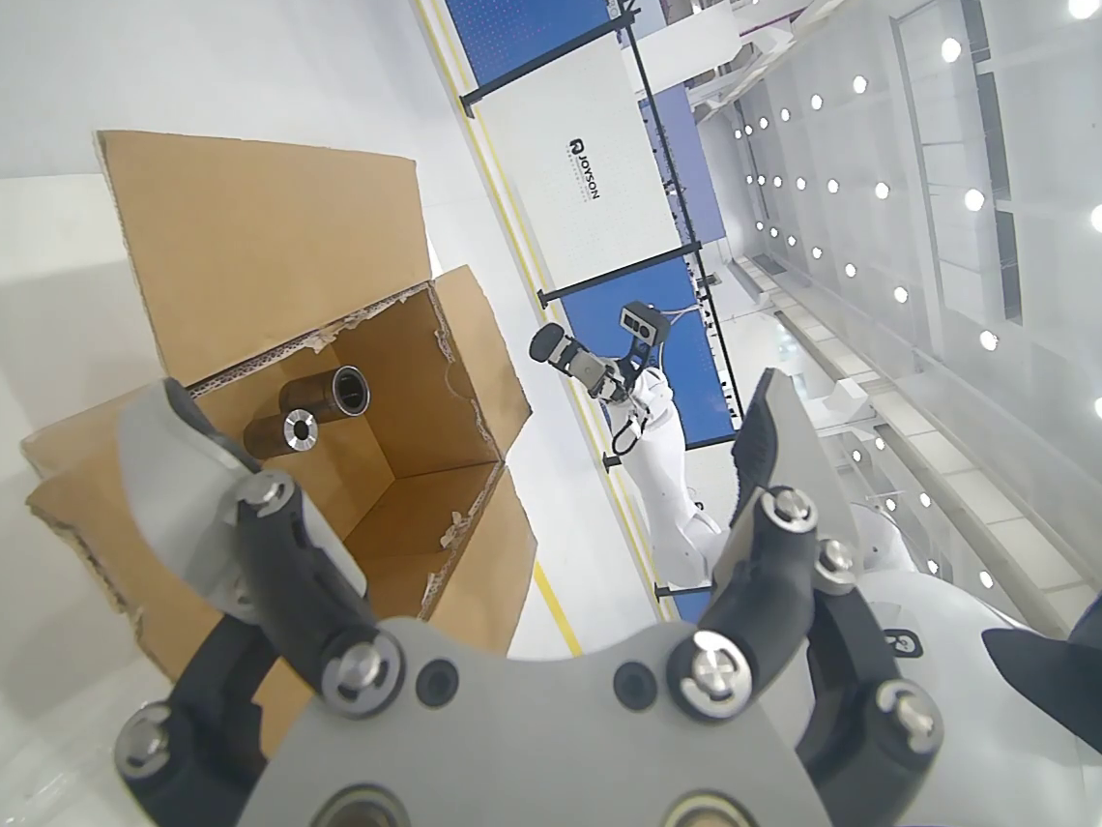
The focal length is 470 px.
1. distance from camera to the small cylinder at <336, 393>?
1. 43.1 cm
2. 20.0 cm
1
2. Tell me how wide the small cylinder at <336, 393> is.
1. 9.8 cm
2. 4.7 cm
2
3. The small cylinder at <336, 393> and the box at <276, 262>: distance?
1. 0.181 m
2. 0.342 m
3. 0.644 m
1
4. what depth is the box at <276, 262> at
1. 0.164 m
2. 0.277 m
2
